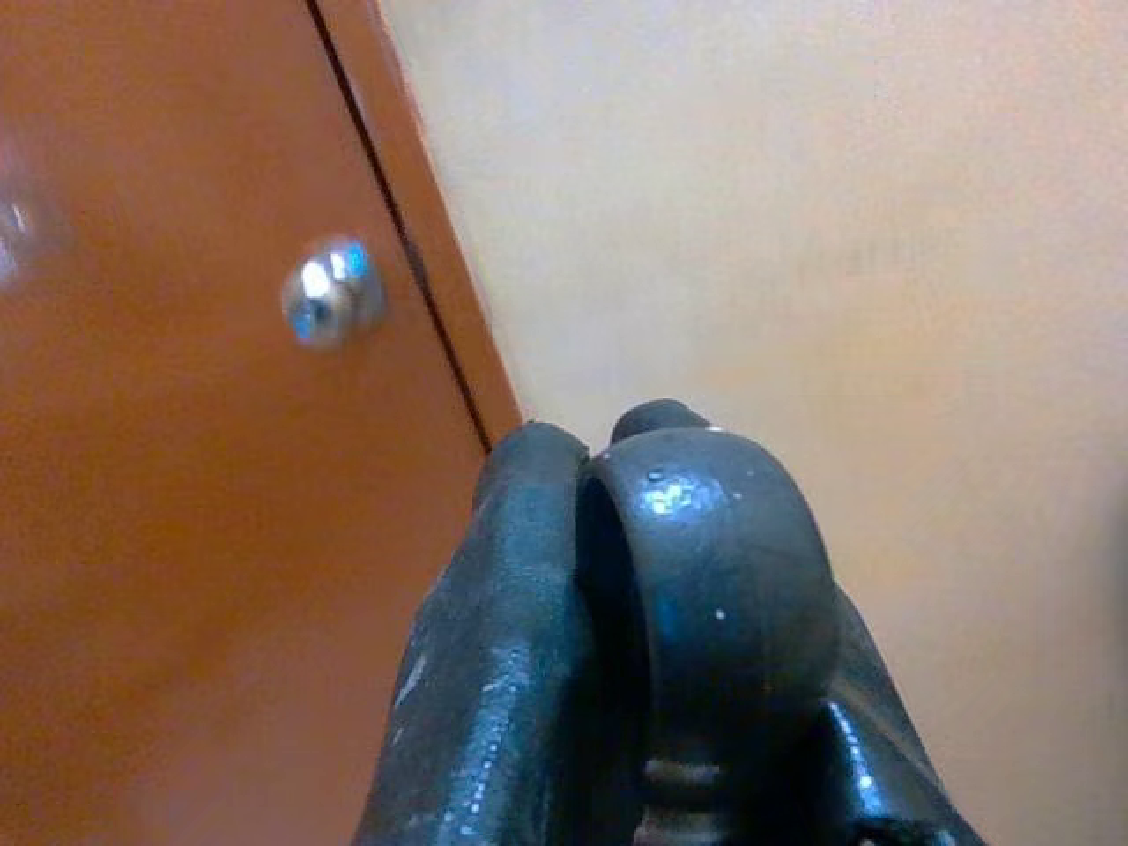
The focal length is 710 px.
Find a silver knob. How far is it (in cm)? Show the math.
Pixel: (332, 291)
Endpoints: (287, 320), (375, 269)
Size in pixels = √((375 − 287)² + (320 − 269)²) = 102 px
Real size ≈ 8.0 cm
Depth = focal length × real size / size in pixels = 710 × 8.0 / 102 = 55.7 cm
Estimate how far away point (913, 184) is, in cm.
42.2
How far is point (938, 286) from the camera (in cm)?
44.6
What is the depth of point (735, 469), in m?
0.062
